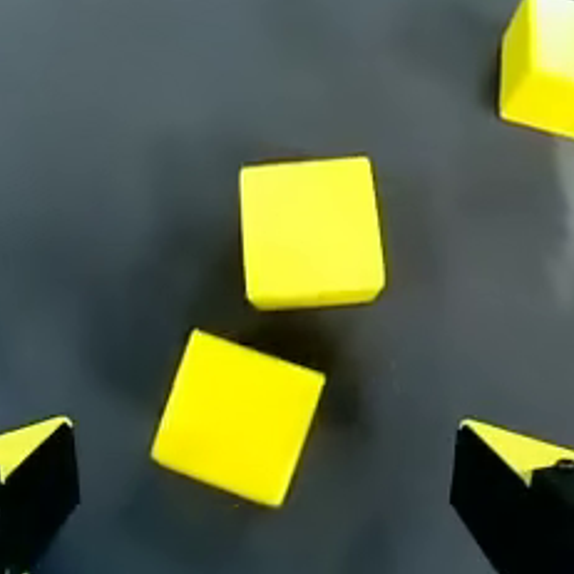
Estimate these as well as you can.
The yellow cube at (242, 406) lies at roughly 11 centimeters from the camera.
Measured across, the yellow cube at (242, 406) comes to 3 centimeters.
